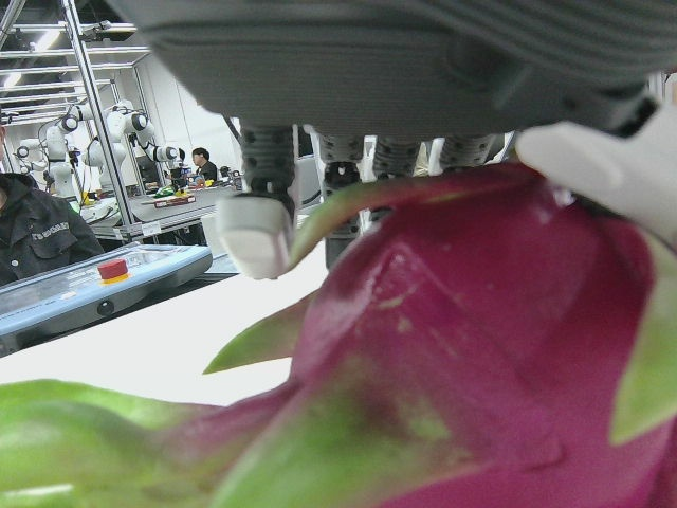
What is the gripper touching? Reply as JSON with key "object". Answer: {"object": "dragon fruit"}
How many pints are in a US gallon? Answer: There are 8 pints in a US gallon.
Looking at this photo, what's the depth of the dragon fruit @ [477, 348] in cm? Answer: 8.4 cm
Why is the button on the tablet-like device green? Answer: It isn't green; it's red.
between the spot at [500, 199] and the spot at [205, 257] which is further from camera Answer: The spot at [205, 257]
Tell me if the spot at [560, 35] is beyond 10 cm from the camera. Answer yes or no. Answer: No
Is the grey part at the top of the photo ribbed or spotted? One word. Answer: Ribbed
